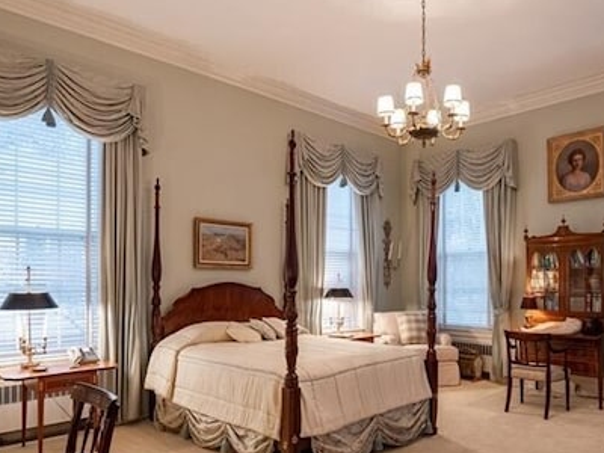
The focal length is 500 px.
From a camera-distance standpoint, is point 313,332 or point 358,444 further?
point 313,332

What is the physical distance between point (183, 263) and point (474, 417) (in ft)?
10.8

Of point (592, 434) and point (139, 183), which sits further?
point (139, 183)

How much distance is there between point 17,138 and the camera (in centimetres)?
447

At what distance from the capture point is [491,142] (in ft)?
21.3

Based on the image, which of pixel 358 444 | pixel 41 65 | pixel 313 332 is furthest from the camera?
pixel 313 332

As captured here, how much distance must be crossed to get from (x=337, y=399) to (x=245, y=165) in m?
3.15

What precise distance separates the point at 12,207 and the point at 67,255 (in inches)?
21.7

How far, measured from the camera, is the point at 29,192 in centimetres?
449

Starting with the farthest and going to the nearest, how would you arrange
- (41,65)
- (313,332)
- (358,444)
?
(313,332), (41,65), (358,444)

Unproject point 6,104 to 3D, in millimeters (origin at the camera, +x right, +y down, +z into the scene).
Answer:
(-2206, -892, 4222)

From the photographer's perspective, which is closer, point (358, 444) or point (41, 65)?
point (358, 444)

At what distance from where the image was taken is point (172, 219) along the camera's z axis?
17.1 feet

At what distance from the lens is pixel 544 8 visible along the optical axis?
4102 millimetres

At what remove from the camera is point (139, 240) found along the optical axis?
4.92 meters

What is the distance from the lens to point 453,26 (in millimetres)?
4491

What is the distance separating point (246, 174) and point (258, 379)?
288cm

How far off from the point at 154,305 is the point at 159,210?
91 cm

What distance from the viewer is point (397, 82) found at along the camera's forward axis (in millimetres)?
5791

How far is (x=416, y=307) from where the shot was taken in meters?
7.17

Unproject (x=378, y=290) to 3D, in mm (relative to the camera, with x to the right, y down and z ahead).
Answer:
(1096, 921, 7014)

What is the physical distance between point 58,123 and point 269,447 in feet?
10.8

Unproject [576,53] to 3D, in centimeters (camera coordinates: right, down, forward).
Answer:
(272, -170, 490)
